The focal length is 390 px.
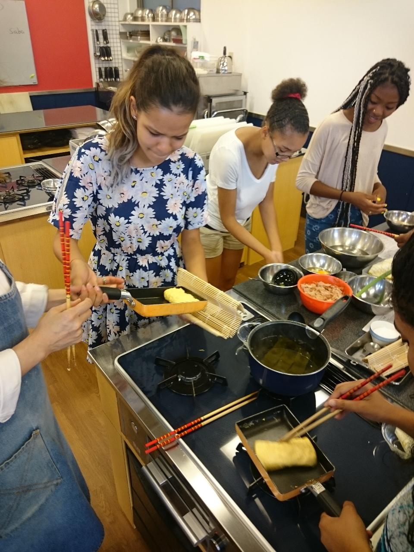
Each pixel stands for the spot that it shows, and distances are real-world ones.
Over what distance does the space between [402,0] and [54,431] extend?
11.9ft

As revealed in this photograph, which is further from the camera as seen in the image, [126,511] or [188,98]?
[126,511]

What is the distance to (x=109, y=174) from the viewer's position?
1.23 meters

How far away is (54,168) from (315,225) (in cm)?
192

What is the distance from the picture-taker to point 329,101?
12.0 ft

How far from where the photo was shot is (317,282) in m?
1.42

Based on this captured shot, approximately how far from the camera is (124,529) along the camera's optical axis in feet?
5.24

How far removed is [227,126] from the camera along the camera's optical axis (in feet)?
8.87

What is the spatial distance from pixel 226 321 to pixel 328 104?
327 cm

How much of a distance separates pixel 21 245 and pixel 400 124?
9.88ft

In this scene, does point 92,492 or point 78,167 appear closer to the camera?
point 78,167

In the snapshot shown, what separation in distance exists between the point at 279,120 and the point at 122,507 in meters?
1.72

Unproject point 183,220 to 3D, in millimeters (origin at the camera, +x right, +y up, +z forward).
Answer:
(-84, 202, 1400)

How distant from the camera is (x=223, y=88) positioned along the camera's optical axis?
412 centimetres

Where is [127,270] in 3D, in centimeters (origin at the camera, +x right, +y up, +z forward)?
(-29, 2, 138)

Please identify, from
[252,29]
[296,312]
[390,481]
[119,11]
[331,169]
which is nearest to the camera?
[390,481]

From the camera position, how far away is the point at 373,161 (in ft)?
6.73

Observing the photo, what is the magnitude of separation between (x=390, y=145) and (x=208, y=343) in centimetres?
293

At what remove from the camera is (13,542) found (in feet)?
3.17

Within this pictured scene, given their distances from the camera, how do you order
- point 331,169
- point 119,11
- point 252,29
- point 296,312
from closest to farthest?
point 296,312, point 331,169, point 252,29, point 119,11

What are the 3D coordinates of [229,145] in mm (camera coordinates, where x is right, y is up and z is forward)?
(102, 601, 1780)

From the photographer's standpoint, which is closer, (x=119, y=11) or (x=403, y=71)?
(x=403, y=71)

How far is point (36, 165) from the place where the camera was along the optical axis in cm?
289
